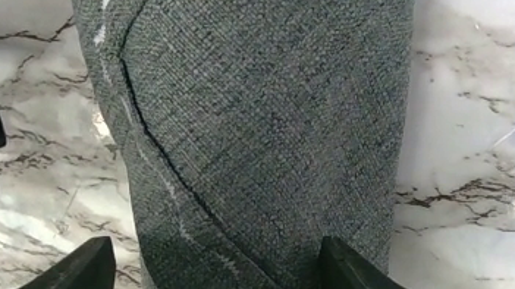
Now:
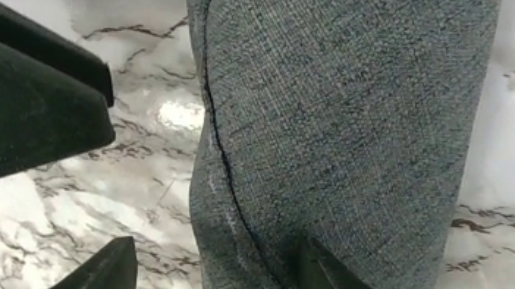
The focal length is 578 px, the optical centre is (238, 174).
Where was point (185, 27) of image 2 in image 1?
[71, 29]
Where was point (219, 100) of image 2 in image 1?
moved
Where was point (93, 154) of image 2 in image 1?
out of view
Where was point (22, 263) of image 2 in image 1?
out of view
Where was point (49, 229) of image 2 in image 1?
out of view
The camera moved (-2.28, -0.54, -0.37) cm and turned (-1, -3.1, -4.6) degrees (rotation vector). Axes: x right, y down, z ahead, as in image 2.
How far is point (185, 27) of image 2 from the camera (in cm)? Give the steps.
Same point in image 1: (71, 29)
Lens distortion: small
Corrected for the turn = (71, 29) rotated by (1, 3.1, 4.6) degrees = (116, 9)
Parallax in x = 116 − 185 = -69 px
Pixels from centre = 116 − 238 = -122 px
Depth = (focal length × move right − pixels from centre × move ahead) / parallax = (578 × (-2.28) − (-122) × (-0.37)) / (-69) = (-1317.84 − 45.14) / (-69) = -1362.98 / (-69) = 19.8 cm
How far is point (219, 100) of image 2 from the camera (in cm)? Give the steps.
Same point in image 1: it moved, so can't triangulate
Depth ≈ 13.8 cm
